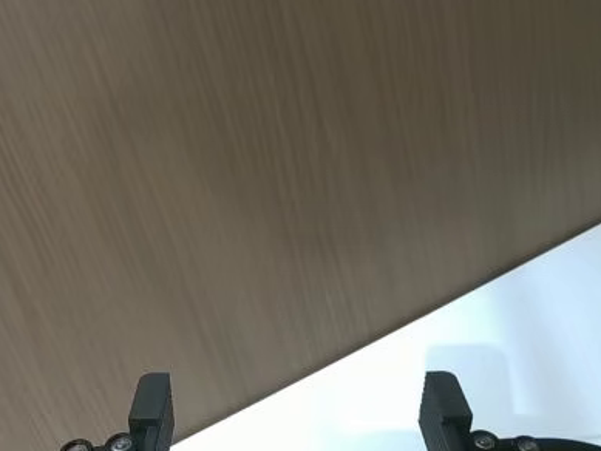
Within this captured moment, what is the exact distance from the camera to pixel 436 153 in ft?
1.475

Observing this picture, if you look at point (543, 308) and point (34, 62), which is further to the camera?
point (543, 308)

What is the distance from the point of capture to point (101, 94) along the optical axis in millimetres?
334

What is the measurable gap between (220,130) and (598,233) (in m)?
0.345

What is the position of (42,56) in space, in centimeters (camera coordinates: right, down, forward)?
(-13.5, -8.8, 31.7)

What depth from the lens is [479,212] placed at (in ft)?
1.585

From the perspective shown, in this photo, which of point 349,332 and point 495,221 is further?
point 495,221

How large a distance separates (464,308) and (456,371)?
7.7 cm

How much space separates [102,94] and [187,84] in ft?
0.160

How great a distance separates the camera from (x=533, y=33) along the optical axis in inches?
18.21

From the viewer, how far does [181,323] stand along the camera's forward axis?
15.29 inches

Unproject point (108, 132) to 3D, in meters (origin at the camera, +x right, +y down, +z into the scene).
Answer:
(-0.108, -0.052, 0.341)

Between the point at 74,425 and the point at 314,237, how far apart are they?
19.9cm

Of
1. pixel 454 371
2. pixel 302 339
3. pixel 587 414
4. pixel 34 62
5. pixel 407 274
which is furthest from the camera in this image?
pixel 407 274

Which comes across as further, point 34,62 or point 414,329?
point 414,329

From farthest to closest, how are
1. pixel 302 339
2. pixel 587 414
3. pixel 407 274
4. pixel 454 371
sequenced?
pixel 407 274, pixel 302 339, pixel 454 371, pixel 587 414

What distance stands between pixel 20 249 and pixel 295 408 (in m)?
0.205

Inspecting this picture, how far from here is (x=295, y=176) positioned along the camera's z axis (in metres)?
0.401

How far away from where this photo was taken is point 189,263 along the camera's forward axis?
38.2 cm

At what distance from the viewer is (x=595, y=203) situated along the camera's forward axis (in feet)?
1.783

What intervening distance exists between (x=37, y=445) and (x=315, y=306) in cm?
20.4

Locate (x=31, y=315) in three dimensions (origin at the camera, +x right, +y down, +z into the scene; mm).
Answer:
(-156, 52, 344)

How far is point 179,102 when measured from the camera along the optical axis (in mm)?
355
